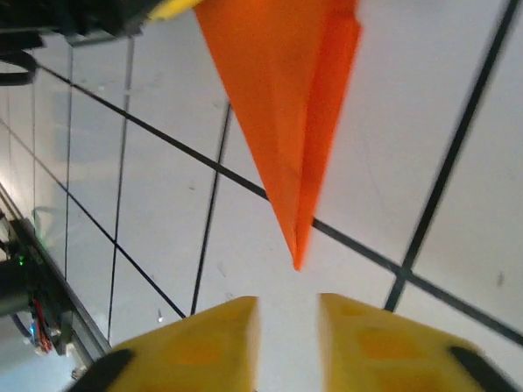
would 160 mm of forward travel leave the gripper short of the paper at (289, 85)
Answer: no
